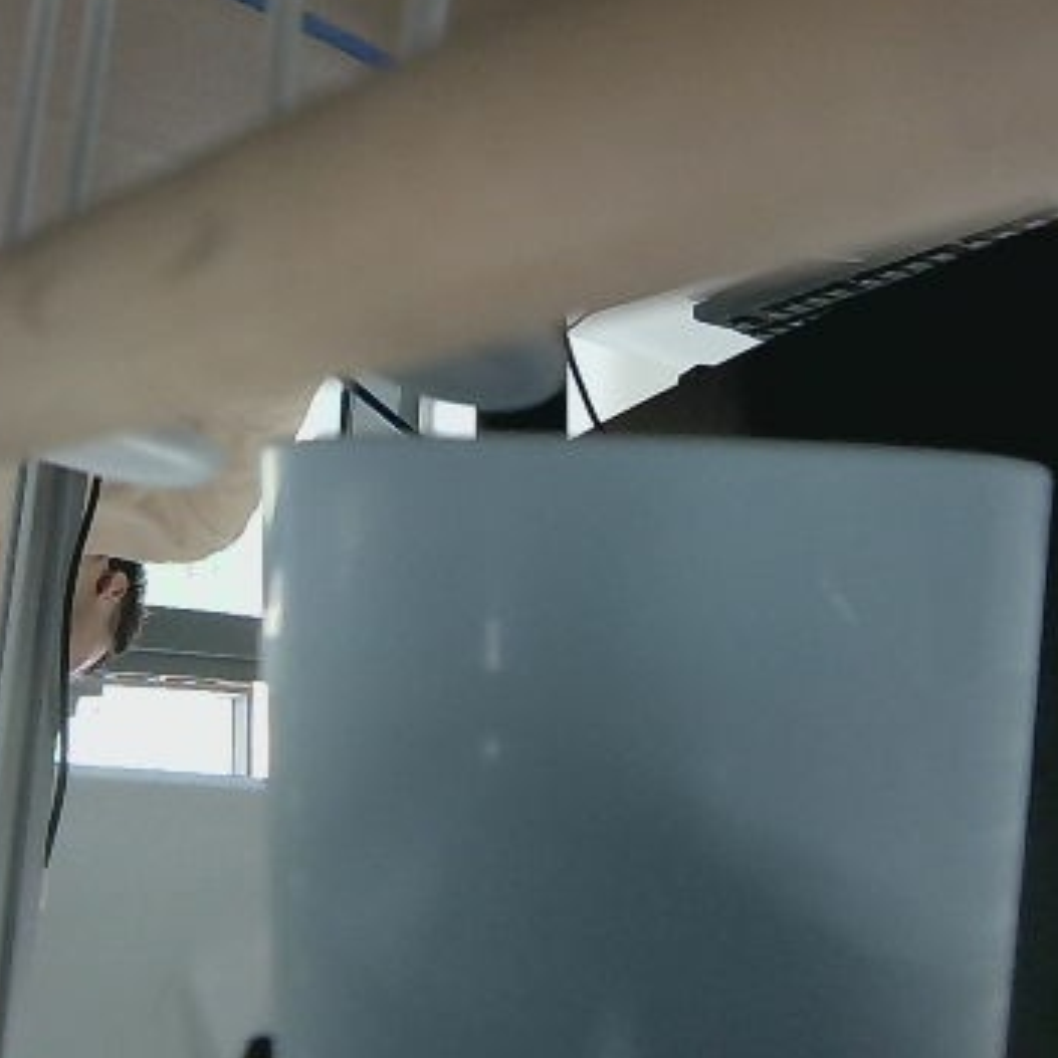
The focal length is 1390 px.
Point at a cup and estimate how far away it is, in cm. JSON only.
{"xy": [655, 721], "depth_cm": 8.7}
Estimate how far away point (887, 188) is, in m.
0.060
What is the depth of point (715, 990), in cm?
8.8
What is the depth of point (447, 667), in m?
0.091
